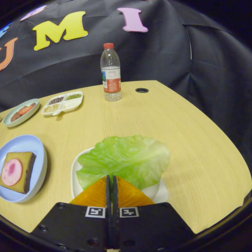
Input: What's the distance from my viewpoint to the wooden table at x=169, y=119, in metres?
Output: Looks like 0.307 m.
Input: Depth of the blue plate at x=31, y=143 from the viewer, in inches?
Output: Around 8.0 in.
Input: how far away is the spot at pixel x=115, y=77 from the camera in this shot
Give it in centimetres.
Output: Maybe 33.5 cm.
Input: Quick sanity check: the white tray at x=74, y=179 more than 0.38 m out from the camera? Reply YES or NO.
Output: NO.
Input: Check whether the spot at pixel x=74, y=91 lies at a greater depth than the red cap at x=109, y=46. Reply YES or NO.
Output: YES.
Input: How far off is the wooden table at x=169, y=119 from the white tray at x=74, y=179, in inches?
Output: Roughly 11.3 in in a straight line.
